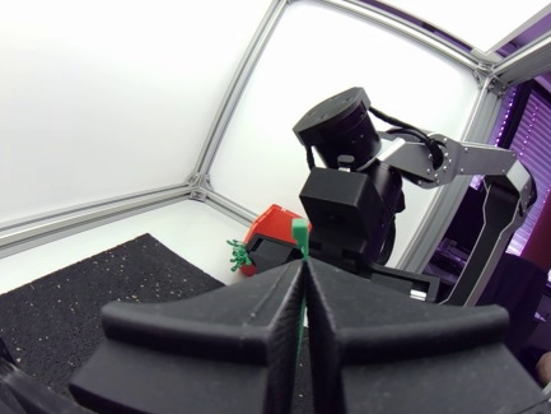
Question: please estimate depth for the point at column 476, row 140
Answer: 684 mm

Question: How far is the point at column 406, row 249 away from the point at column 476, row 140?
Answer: 398 mm

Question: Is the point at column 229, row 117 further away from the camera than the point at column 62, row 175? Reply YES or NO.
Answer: YES

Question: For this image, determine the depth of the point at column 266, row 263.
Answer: 241 mm

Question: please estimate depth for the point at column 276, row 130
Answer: 864 mm

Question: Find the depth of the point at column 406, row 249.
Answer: 818 mm

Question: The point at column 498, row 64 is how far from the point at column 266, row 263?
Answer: 830 mm

